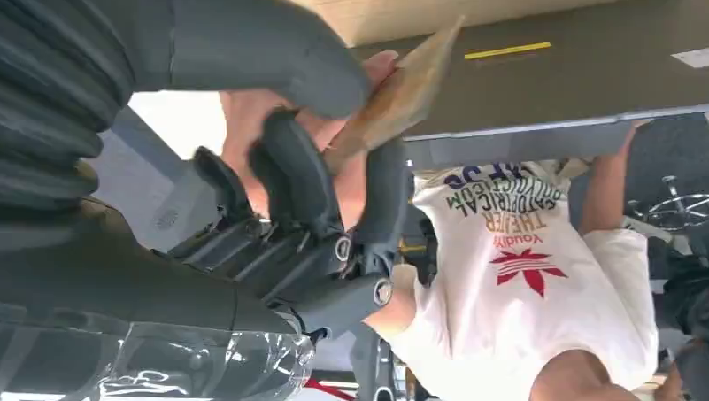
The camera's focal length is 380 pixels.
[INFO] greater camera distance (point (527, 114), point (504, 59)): point (504, 59)
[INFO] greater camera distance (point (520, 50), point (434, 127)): point (520, 50)
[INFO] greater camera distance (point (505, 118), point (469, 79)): point (469, 79)
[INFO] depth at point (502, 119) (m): 0.27
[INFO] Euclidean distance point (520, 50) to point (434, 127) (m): 0.15
